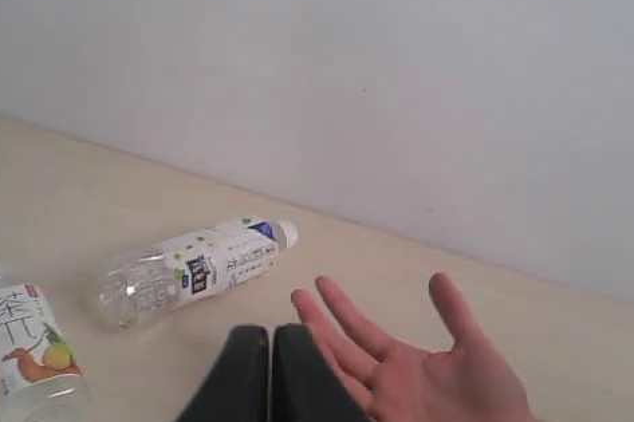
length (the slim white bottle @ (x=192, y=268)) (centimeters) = 21.5
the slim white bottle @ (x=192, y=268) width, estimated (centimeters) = 6.1
